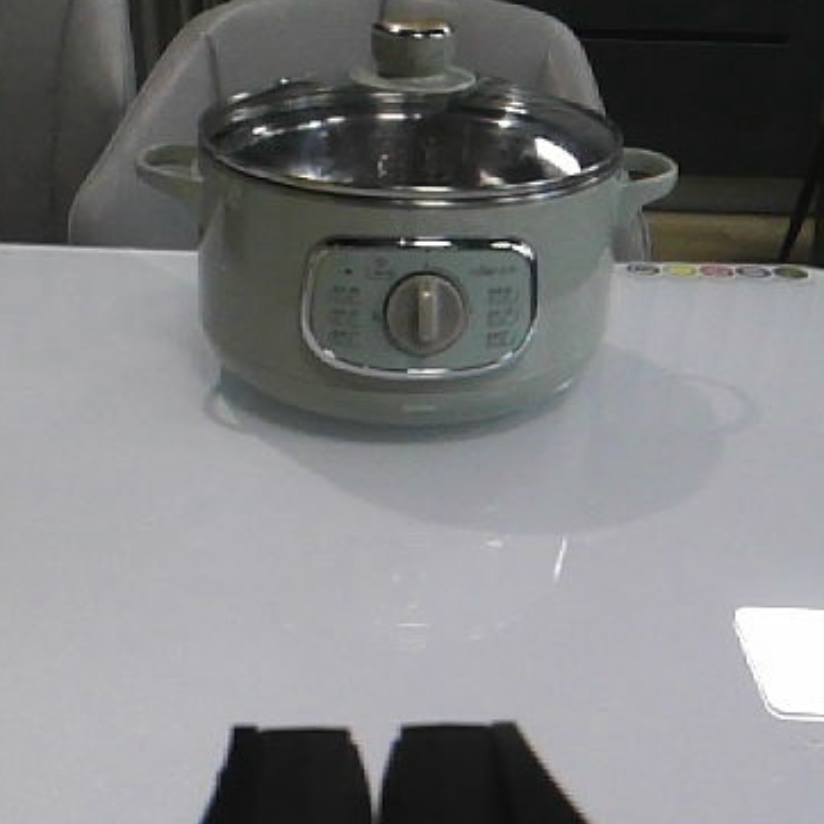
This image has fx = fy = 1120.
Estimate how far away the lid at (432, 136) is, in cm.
61.6
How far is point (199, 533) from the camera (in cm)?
53.9
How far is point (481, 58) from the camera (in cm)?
95.0
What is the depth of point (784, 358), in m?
0.733
